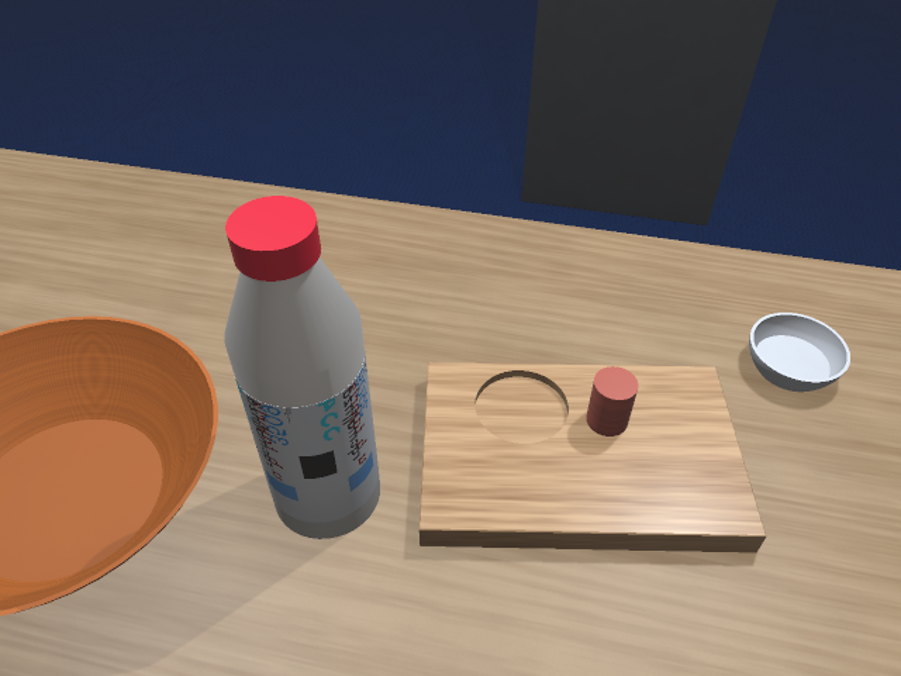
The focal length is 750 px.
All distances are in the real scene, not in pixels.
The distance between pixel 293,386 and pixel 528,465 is 0.137 m.
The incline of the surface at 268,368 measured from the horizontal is 69°.
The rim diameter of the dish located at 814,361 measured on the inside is 0.049 m.
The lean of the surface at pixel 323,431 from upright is 0°.
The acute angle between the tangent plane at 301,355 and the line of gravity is 21°.
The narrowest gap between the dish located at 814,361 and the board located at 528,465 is 0.025 m.
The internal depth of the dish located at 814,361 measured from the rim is 0.013 m.
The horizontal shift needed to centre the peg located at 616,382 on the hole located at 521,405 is 0.044 m.
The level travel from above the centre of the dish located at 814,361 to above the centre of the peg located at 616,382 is 0.124 m.
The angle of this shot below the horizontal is 46°.
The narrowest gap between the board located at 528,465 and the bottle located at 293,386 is 0.021 m.
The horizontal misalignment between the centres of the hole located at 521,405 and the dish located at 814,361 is 0.161 m.
